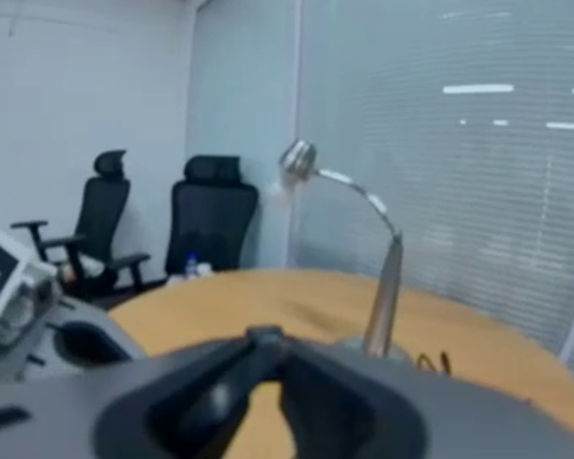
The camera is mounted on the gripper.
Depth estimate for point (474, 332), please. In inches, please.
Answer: ~21.1 in
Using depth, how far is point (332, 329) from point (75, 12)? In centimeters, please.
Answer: ~249.6 cm
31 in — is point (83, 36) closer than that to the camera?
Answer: Nope
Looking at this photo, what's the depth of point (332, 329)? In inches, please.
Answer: ~21.4 in
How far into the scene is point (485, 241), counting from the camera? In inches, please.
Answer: ~25.8 in
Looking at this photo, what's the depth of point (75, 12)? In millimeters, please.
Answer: ~1117 mm
